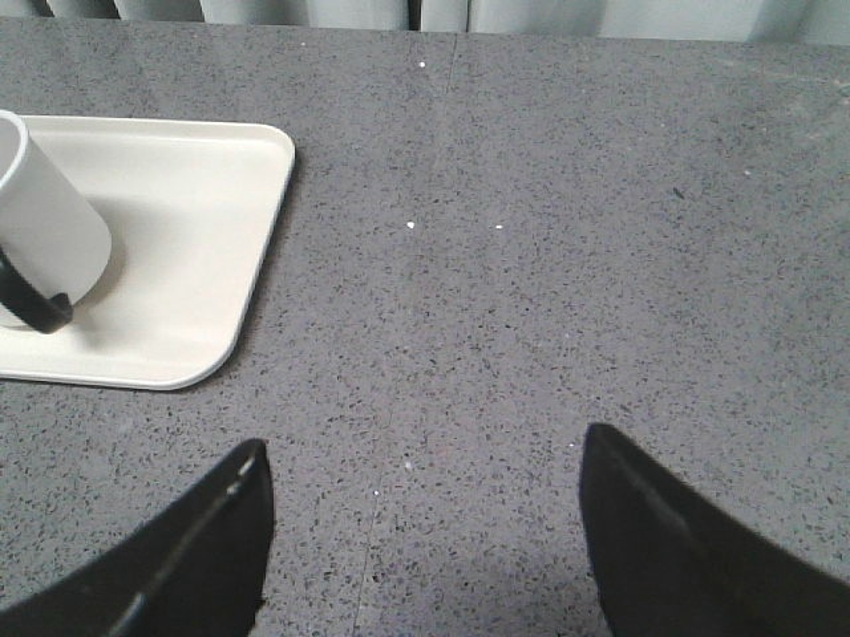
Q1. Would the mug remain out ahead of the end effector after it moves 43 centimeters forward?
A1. No

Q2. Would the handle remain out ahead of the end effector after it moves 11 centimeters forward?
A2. Yes

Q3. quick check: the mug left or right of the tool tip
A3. Left

